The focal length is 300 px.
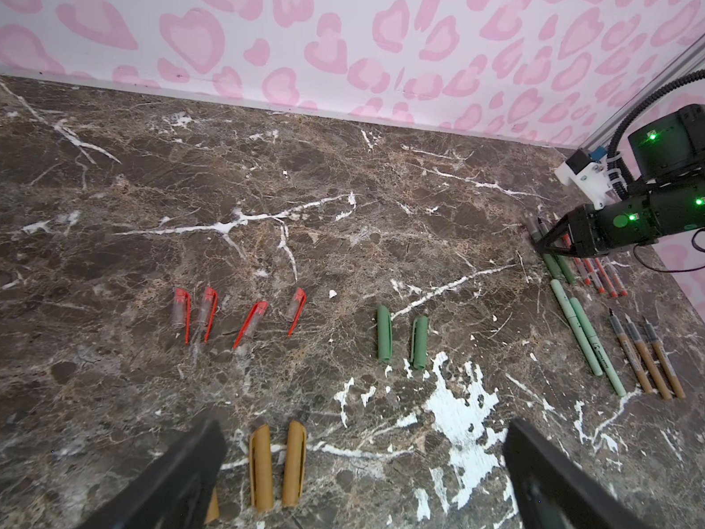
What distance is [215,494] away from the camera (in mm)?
240

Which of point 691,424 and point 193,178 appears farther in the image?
point 691,424

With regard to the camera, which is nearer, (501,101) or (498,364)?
(498,364)

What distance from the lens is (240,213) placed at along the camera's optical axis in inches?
14.26

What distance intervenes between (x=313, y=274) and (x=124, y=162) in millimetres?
243

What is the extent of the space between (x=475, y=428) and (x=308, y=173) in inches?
14.38

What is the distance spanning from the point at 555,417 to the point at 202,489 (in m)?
0.427

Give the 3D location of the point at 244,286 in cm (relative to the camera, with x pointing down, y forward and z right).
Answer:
(2.2, 32.4, -11.5)

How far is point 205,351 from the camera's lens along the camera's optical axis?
11.26 inches

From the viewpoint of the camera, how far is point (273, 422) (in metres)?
0.277

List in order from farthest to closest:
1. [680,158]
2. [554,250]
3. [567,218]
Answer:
[554,250], [567,218], [680,158]

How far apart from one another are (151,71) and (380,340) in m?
0.453

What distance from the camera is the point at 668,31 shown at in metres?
0.540

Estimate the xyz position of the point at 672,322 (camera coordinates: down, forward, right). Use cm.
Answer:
(9.9, 53.1, 58.8)

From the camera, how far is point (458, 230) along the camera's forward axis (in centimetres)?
46.3

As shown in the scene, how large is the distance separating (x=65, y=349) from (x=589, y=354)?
607 mm

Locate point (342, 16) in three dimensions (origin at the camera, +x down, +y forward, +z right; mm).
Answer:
(-318, 411, -13)

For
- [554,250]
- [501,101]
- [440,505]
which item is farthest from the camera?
[501,101]

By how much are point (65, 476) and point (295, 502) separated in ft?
0.551

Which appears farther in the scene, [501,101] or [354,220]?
[501,101]

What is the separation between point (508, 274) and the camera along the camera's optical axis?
1.491 ft

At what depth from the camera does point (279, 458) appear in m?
0.266

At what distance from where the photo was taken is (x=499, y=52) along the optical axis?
0.506 meters
